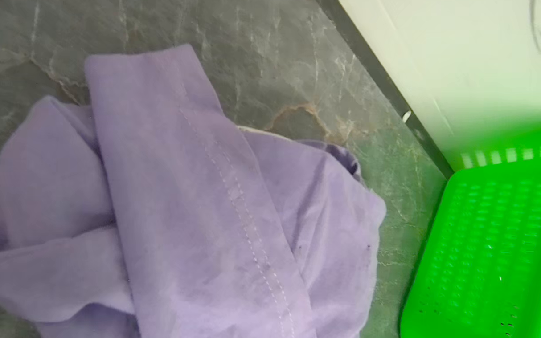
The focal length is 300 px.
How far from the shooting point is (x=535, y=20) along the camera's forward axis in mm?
235

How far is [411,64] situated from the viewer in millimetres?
292

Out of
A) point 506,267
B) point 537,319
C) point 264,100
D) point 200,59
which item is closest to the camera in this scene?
point 200,59

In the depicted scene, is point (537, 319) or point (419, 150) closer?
point (537, 319)

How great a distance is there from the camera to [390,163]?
10.91 inches

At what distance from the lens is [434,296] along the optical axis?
293 mm

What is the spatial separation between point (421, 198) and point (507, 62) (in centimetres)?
12.2

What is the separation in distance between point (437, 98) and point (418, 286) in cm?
17.0

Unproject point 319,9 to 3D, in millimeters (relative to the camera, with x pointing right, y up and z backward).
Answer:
(28, 91, -202)

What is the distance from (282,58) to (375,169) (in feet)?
0.418

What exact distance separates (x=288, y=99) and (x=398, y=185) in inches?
6.09

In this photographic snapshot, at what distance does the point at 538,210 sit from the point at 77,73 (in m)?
0.338

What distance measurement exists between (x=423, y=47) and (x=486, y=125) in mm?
122

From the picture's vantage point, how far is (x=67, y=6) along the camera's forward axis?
0.104 metres

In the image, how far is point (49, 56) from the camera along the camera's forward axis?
0.100 m

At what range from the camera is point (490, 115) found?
0.326 m

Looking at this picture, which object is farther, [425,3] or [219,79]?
[425,3]

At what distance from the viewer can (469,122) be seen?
0.341m

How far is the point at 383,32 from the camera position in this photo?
267 millimetres

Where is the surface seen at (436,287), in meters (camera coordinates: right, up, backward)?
(0.151, -0.104, -0.297)

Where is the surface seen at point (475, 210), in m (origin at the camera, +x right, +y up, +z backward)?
(0.191, -0.039, -0.316)

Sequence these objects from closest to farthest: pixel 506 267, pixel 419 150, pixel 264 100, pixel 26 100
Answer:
pixel 26 100, pixel 264 100, pixel 506 267, pixel 419 150

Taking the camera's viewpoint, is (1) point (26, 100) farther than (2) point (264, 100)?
No
